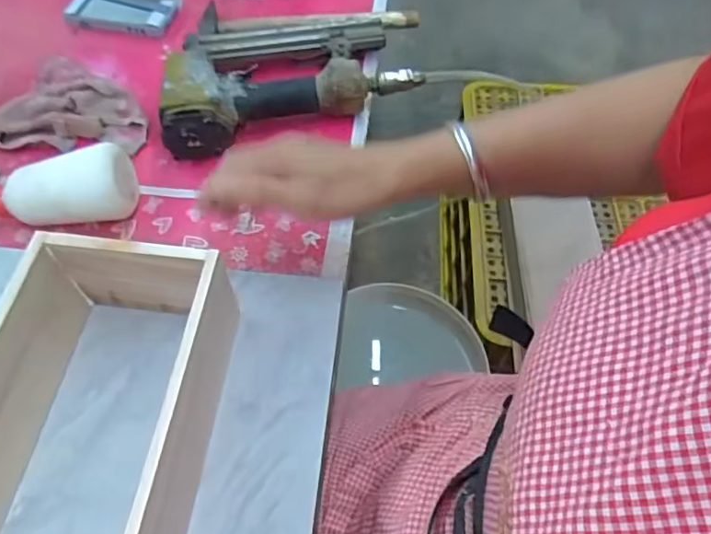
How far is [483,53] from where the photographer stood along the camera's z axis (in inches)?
73.70

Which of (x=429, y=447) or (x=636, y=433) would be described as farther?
(x=429, y=447)

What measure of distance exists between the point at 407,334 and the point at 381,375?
0.11m

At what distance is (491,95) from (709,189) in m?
0.95

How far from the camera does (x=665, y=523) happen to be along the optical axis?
0.17 m

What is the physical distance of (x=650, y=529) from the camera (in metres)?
0.17

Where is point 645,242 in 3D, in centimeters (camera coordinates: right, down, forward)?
(11.3, -1.0, 22.4)

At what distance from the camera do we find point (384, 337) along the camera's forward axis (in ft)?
3.92

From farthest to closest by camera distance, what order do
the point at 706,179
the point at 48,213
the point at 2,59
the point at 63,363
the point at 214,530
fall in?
the point at 2,59 > the point at 48,213 > the point at 63,363 > the point at 214,530 > the point at 706,179

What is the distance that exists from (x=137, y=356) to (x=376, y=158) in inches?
9.12

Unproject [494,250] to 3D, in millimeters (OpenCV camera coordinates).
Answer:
(228, -27, 938)

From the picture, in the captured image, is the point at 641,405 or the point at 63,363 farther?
the point at 63,363

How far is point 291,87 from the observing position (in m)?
0.54

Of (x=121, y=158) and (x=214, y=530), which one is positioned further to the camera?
(x=121, y=158)

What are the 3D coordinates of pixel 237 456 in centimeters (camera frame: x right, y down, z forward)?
(-8.0, 12.7, 38.4)

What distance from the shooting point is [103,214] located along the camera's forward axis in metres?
0.48

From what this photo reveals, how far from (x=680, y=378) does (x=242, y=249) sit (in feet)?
1.20

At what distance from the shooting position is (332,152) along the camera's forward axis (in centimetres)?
37.8

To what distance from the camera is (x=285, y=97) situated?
0.54 m

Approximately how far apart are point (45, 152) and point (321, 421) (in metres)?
0.38

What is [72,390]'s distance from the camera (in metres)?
0.41

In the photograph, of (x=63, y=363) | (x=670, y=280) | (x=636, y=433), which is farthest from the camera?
(x=63, y=363)

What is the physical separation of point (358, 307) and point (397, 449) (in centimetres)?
73.5
